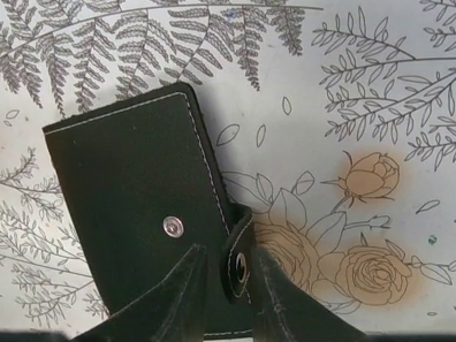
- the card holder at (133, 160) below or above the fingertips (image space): above
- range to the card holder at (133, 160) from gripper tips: 5.6cm
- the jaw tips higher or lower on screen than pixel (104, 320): higher
